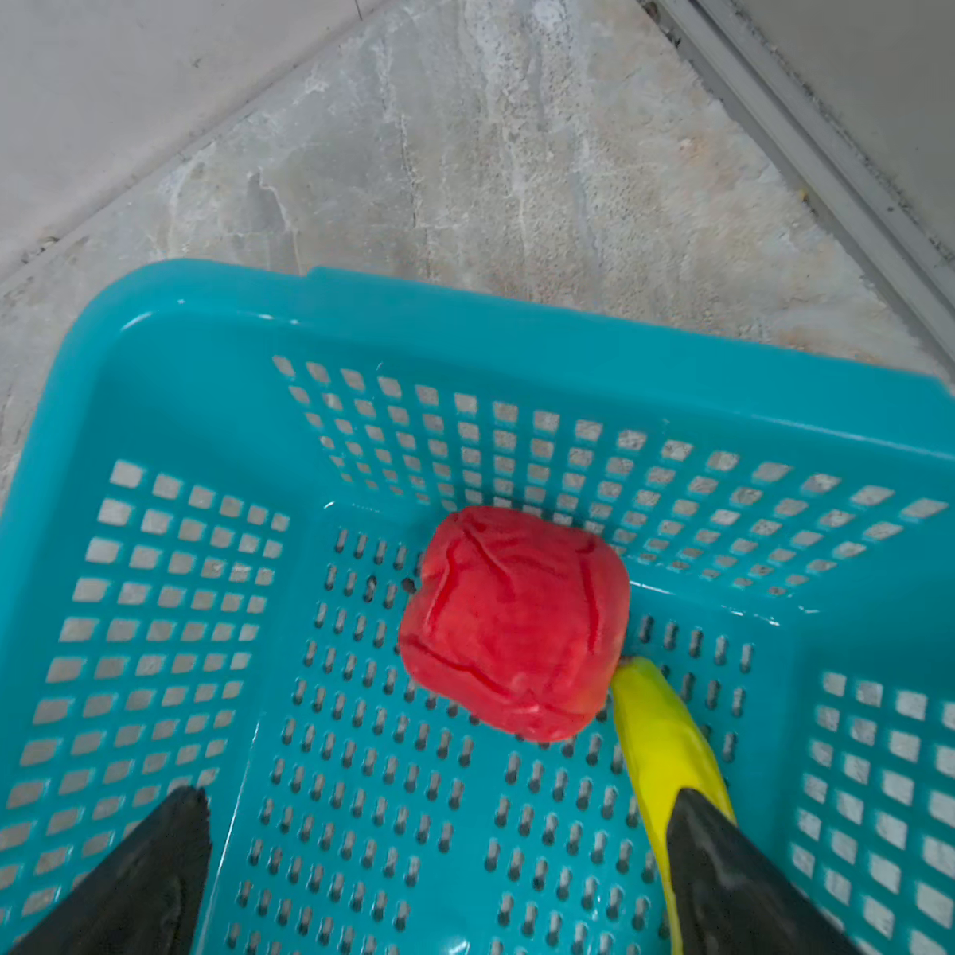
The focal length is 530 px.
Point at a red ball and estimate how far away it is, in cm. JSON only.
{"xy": [511, 634], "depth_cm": 14.7}
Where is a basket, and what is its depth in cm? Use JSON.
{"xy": [930, 588], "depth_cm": 13.6}
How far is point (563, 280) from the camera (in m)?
0.233
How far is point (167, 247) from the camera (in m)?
0.274
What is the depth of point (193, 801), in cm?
9.0
